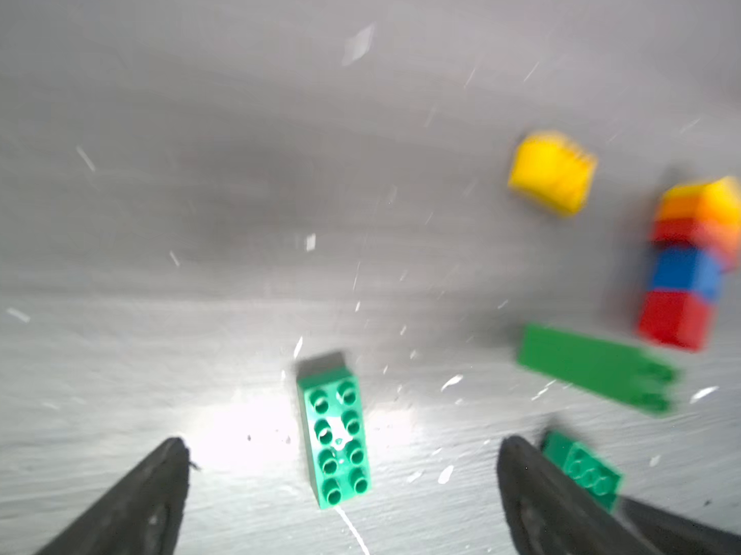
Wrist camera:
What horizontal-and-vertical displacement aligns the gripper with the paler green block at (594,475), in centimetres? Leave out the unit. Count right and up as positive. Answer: (18.6, -15.0)
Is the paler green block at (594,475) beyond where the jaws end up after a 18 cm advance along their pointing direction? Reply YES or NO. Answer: NO
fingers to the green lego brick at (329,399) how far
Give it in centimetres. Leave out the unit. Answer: 9.0
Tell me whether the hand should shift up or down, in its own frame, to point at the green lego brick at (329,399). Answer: down
